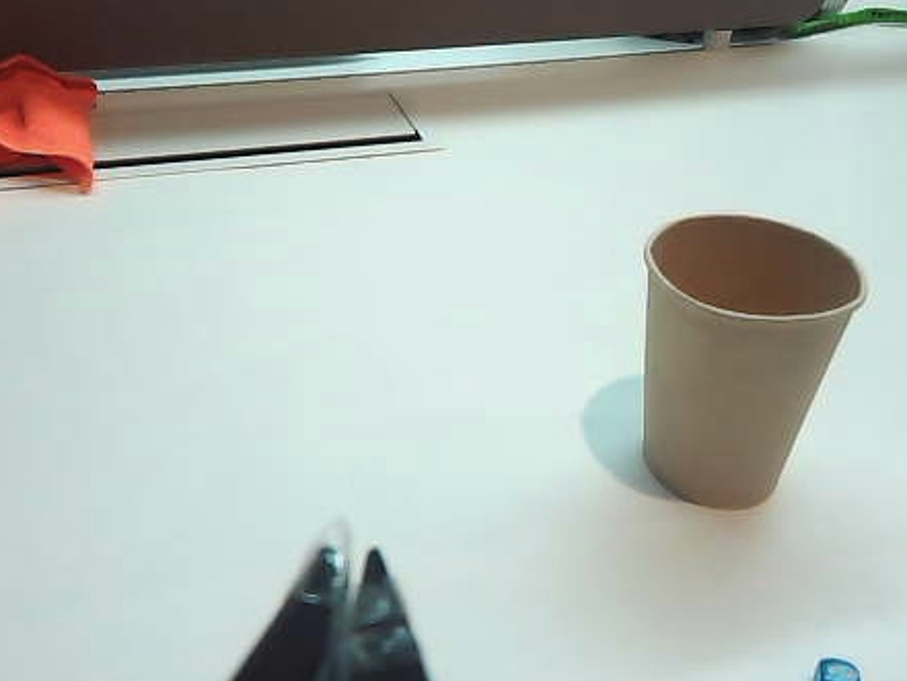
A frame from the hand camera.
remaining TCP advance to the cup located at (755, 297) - 24.4 centimetres
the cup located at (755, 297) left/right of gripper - right
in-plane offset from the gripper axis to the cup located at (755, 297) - right: 13.3 centimetres; down: 12.9 centimetres
